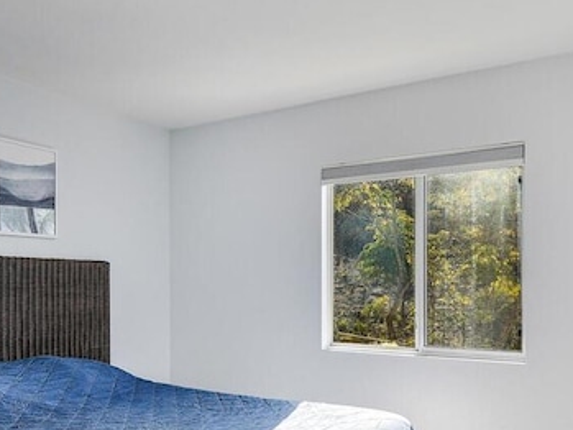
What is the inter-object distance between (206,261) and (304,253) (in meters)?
0.80

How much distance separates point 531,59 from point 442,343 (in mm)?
1598

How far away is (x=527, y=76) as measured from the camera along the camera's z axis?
352cm

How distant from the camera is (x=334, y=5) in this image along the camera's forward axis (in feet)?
9.09

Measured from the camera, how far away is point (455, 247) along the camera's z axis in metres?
3.72

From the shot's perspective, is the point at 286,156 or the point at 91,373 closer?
the point at 91,373

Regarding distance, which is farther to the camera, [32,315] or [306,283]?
[306,283]

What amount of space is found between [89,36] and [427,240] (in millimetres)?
2173

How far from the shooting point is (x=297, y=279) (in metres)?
4.12

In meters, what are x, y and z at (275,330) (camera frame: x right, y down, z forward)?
(-0.08, 0.78, 4.17)

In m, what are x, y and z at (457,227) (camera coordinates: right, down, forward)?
(0.97, 0.08, 3.72)

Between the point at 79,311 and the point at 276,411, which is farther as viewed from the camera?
the point at 79,311

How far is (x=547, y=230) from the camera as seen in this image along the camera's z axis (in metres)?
3.39

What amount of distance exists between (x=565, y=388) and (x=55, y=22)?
9.96 ft

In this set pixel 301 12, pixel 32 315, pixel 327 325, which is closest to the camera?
pixel 301 12

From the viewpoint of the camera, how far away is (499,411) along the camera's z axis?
340 cm

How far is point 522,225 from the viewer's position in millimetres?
3473

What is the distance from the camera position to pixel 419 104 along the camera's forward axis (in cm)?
380

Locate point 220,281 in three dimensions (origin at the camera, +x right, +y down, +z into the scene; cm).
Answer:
(-47, 48, 441)

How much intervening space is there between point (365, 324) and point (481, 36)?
176 centimetres

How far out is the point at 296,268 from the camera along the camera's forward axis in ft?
13.6

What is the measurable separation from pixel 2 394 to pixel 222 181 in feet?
7.35

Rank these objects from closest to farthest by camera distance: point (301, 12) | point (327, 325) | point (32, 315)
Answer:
point (301, 12)
point (32, 315)
point (327, 325)
